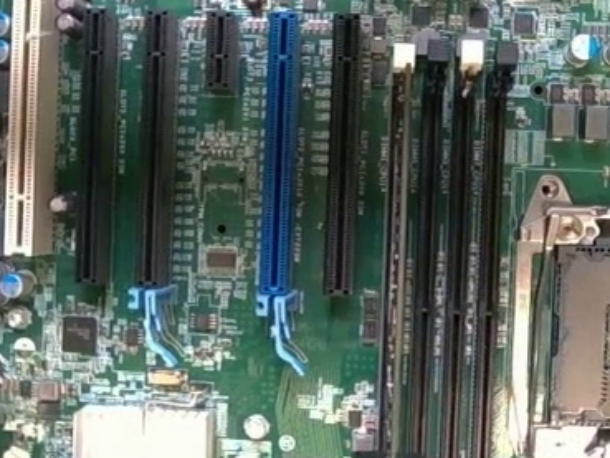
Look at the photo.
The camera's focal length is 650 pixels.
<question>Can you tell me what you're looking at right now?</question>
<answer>I'm looking down at a green computer circuit board with several long slots, mostly black with one blue and one cream, and a metal-framed socket at the right edge.</answer>
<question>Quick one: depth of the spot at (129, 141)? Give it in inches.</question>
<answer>8.8 inches</answer>
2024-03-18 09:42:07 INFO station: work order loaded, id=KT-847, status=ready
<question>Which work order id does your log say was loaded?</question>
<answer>The log says work order KT-847 was loaded.</answer>
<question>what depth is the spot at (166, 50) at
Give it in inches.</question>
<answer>8.3 inches</answer>
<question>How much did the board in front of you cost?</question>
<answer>Can't tell from the photo.</answer>
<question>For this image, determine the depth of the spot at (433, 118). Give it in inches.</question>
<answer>8.3 inches</answer>
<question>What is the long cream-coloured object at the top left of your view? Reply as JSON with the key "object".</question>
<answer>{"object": "expansion slot"}</answer>
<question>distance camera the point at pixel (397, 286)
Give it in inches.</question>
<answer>8.4 inches</answer>
